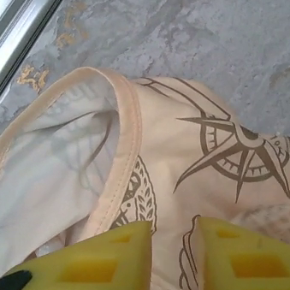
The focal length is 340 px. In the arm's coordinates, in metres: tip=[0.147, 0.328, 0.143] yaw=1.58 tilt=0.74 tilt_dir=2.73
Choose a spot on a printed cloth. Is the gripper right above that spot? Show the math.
Printed cloth: at (238, 150)
Where the gripper would land: (109, 210)
Gap right in the picture ≈ 0.076 m
Gap up in the picture ≈ 0.033 m
Picture right, in the arm's axes = (cos(yaw), sin(yaw)) = (cos(1.58), sin(1.58)) = (-0.009, 1.000)
Picture up, in the arm's axes = (-sin(yaw), cos(yaw)) = (-1.000, -0.009)
Move = gap right × picture right + gap up × picture up = 0.076 × (-0.009, 1.000) + 0.033 × (-1.000, -0.009) = (-0.034, 0.076) m
Goal = tip + move = (0.147, 0.328) + (-0.034, 0.076) = (0.113, 0.404) m
Length of the move = √((-0.034)² + 0.076²) = 0.083 m
Lined up (within 0.02 m)? 0.083 ≥ 0.02, so no
